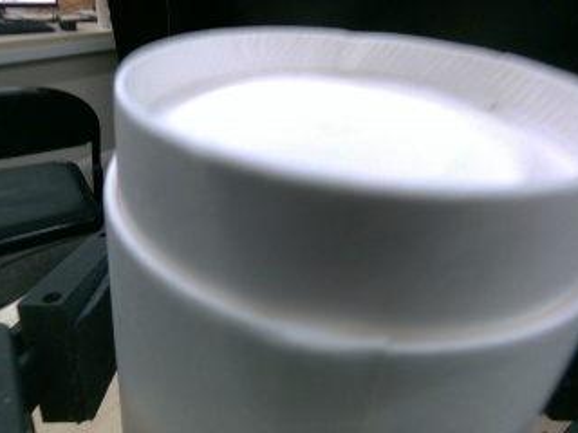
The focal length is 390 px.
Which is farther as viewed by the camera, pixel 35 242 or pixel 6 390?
pixel 35 242

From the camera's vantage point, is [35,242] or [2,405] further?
[35,242]

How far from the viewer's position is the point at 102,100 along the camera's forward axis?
1602 mm

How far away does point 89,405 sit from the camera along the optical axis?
69 millimetres

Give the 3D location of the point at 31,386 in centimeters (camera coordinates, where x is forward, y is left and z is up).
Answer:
(6.4, 4.4, -2.9)

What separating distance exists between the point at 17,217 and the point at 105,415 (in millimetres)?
817

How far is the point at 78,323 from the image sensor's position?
6.4 centimetres

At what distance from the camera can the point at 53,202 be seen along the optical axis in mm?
1018

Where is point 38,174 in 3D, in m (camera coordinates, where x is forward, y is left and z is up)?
(1.124, 0.754, 0.128)

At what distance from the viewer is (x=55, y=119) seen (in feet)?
2.704

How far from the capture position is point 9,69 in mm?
1246

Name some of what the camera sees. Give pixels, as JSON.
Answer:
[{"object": "top cup", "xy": [356, 224]}]

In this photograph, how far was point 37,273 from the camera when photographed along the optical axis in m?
1.405

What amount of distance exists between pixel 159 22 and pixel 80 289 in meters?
1.287

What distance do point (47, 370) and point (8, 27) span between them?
172.3 centimetres

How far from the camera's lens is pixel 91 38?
4.728ft
